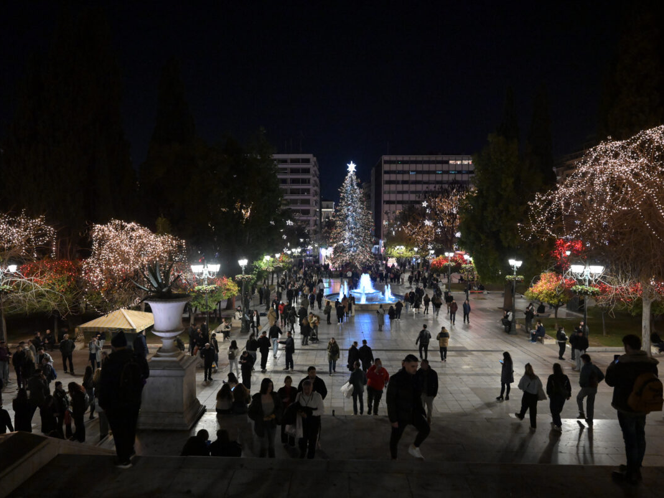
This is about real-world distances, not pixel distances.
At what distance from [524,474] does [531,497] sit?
1.55 ft

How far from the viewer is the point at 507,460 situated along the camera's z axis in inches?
284

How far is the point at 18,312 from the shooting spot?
23421 mm

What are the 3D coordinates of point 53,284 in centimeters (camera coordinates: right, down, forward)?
(-1229, 158, 2028)

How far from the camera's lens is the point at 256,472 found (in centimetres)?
494

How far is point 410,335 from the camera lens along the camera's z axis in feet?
69.3

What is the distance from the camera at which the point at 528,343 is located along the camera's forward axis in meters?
19.4

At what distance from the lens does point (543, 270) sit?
26211 millimetres

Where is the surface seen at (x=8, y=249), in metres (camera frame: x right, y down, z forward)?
(-14.41, 0.04, 20.36)

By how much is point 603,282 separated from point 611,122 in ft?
35.7

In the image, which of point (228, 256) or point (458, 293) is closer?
point (228, 256)

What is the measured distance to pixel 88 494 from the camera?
4.40 meters

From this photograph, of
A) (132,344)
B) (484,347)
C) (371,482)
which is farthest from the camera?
(484,347)

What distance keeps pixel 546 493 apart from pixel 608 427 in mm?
5090

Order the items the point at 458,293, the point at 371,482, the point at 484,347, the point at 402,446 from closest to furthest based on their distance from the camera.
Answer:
the point at 371,482 → the point at 402,446 → the point at 484,347 → the point at 458,293

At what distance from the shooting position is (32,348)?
13.9 m

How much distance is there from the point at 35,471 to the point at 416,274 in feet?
134

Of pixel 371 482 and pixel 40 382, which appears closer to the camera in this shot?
pixel 371 482

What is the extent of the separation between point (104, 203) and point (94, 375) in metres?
19.1

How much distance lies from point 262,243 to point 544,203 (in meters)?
18.1

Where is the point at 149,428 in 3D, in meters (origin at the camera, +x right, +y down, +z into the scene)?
(-3.23, 3.17, 8.16)

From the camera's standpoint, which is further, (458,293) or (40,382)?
(458,293)

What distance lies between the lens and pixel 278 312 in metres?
23.5
